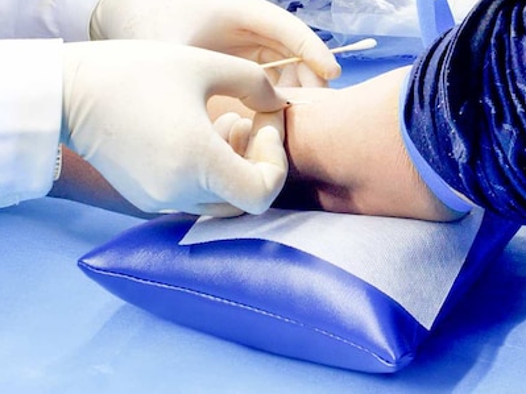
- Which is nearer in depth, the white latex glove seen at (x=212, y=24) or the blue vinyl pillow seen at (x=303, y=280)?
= blue vinyl pillow
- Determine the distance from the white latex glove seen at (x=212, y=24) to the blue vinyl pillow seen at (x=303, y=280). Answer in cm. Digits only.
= 21.7
